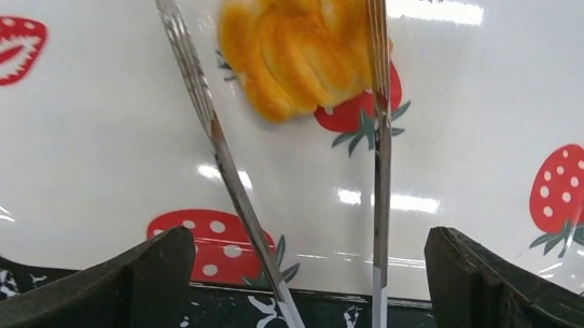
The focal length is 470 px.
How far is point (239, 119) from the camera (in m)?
0.233
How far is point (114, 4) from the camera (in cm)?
21.3
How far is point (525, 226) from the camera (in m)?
0.263
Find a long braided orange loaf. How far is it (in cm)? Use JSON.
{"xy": [291, 25], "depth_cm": 20.7}
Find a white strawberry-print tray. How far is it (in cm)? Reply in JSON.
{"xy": [541, 6], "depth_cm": 22.7}
